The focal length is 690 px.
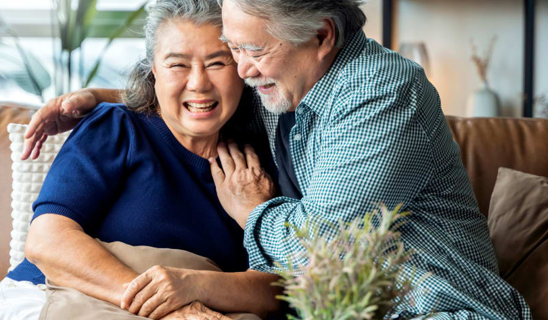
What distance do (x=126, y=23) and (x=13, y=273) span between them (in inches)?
71.5

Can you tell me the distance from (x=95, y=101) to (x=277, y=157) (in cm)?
48

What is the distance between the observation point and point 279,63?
4.57 feet

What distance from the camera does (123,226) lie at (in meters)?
1.48

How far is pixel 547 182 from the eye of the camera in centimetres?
174

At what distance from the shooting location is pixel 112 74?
3.86 m

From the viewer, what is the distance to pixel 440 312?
53.1 inches

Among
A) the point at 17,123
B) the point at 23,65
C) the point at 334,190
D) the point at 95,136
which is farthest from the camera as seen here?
the point at 23,65

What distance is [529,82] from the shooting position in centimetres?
391

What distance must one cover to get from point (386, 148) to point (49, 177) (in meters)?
0.73

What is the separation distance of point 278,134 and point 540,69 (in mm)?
2945

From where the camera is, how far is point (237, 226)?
1.60m

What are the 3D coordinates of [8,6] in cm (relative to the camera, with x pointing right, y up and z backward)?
(-147, 85, -374)

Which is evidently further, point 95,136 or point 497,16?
point 497,16

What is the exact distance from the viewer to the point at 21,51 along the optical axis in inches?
129

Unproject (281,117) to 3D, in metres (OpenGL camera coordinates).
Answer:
(0.02, 0.10, -1.58)

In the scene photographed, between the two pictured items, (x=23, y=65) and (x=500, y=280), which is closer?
(x=500, y=280)

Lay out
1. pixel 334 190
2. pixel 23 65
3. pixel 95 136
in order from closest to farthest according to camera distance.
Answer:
pixel 334 190
pixel 95 136
pixel 23 65

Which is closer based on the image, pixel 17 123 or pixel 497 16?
pixel 17 123

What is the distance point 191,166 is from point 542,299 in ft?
2.76

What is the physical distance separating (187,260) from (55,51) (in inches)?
101

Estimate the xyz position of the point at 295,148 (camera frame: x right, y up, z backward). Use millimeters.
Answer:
(46, 25, -1488)

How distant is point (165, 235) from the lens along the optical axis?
1.50 meters
